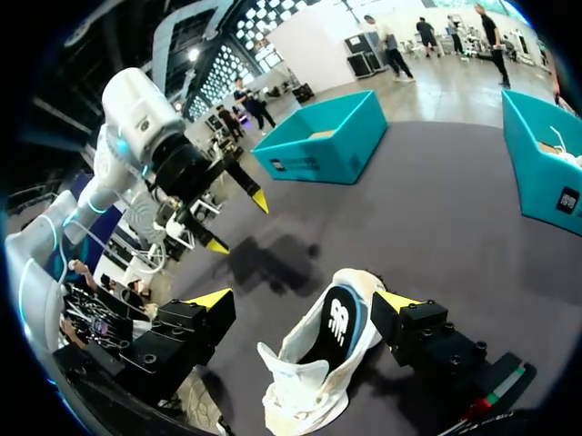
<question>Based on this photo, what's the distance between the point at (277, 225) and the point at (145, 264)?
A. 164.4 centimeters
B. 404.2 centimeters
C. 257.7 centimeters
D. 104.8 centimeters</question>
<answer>B</answer>
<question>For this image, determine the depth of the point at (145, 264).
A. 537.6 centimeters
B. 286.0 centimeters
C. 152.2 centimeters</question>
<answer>B</answer>
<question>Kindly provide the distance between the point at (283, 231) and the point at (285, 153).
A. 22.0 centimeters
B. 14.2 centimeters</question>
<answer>A</answer>
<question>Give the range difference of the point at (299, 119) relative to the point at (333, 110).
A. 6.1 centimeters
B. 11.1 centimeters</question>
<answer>B</answer>
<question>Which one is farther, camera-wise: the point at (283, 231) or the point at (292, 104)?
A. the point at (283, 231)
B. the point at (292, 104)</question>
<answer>B</answer>
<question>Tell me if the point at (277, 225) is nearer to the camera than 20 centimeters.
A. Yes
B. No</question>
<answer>B</answer>
